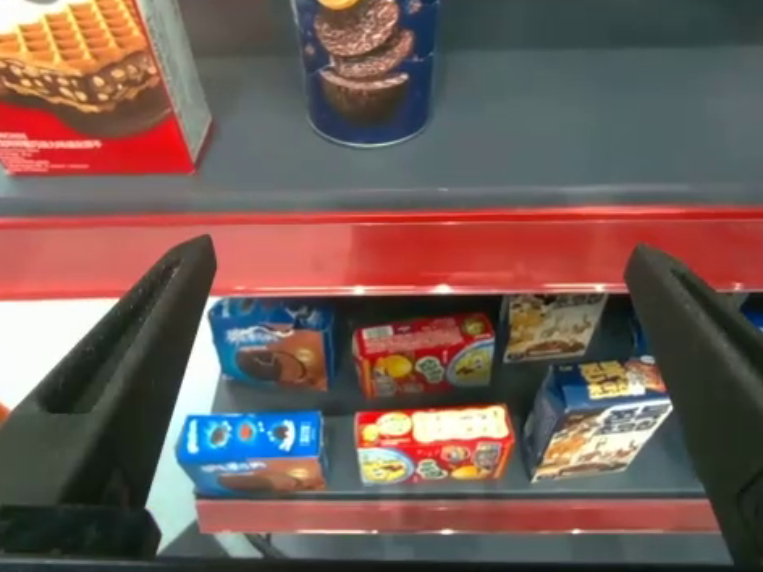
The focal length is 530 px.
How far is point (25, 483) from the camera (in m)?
0.07
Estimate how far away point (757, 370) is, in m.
0.09
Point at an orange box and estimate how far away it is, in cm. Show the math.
Location: (430, 445)
Edge pixels: (358, 448), (513, 440)
Span in pixels = √((513 - 358)² + (448 - 440)²) = 155 px
Physical span ≈ 15.4 cm
Depth = focal length × physical span / span in pixels = 530 × 15.4 / 155 = 52.7 cm
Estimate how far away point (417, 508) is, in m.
0.56
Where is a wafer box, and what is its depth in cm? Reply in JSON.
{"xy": [63, 65], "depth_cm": 22.6}
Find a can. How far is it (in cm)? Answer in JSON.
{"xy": [366, 29], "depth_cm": 23.8}
